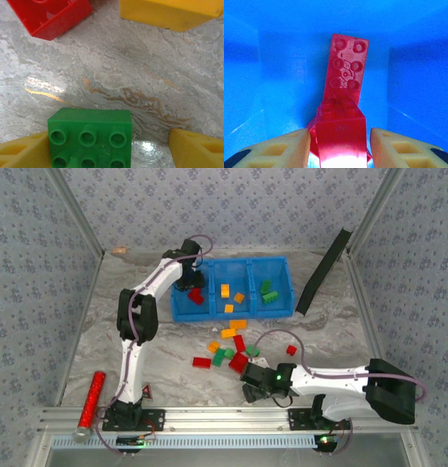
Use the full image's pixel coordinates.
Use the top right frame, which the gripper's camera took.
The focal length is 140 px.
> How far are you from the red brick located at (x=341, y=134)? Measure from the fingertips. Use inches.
0.4
